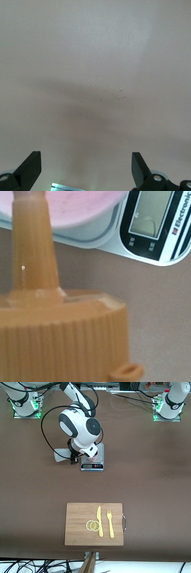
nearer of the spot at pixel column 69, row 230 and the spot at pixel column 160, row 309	spot at pixel column 69, row 230
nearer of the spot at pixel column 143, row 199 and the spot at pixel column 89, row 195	spot at pixel column 89, row 195
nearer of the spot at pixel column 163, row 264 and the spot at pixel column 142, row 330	spot at pixel column 163, row 264
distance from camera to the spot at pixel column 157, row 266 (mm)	259
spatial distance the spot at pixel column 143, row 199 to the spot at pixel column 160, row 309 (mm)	95
